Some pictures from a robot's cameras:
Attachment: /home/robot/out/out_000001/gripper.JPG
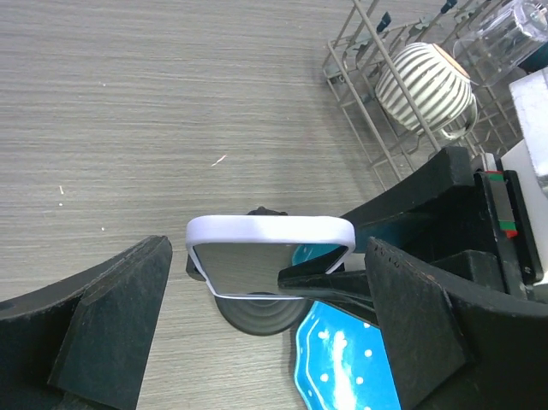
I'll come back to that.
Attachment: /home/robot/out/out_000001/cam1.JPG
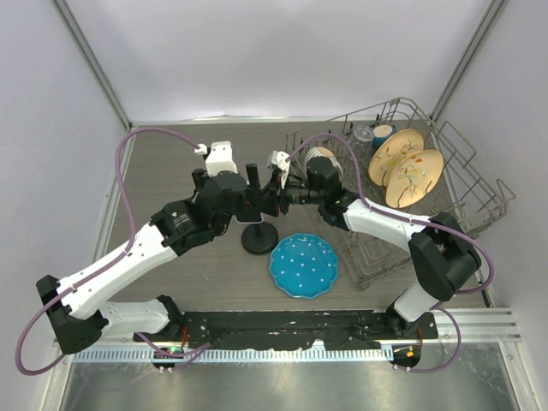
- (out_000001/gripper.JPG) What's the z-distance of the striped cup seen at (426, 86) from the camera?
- It's about 36.8 centimetres away.
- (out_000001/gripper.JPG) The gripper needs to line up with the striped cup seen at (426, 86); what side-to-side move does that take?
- I'd say 17.2 centimetres right.
